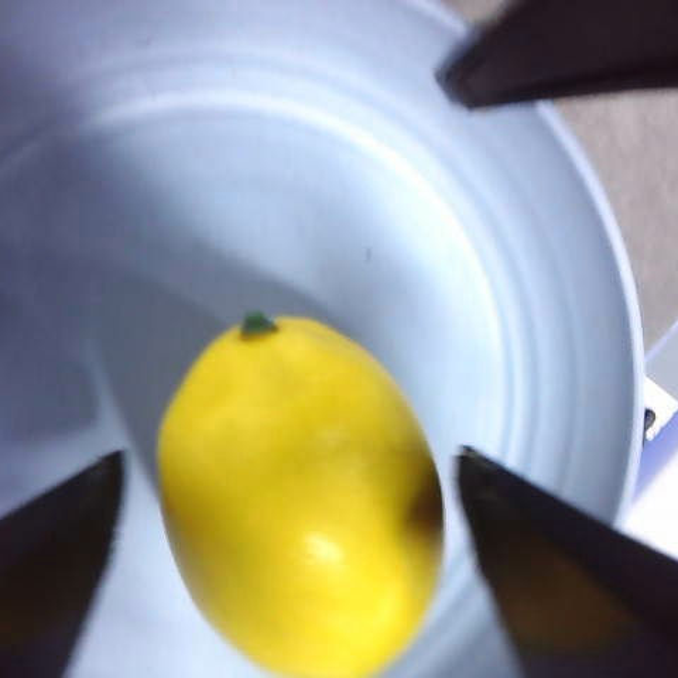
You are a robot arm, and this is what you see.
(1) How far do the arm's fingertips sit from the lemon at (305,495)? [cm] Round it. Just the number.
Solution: 2
